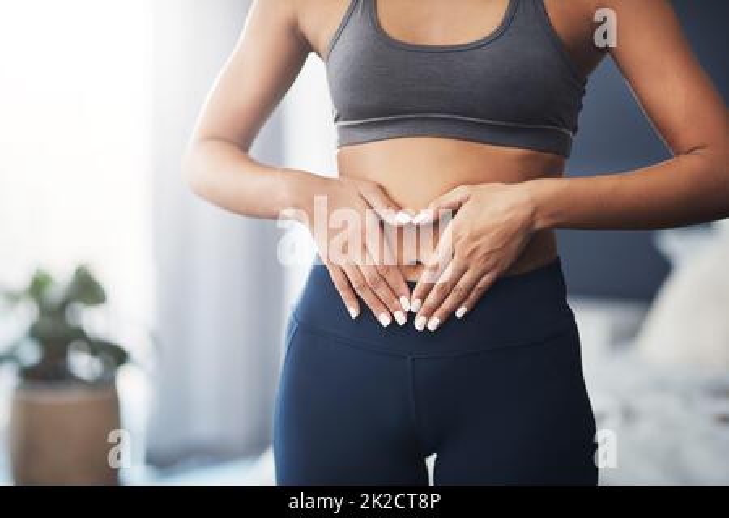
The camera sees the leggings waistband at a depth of 142 centimetres.
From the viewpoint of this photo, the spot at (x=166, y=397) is 372 centimetres away.
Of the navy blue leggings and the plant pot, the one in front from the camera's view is the navy blue leggings.
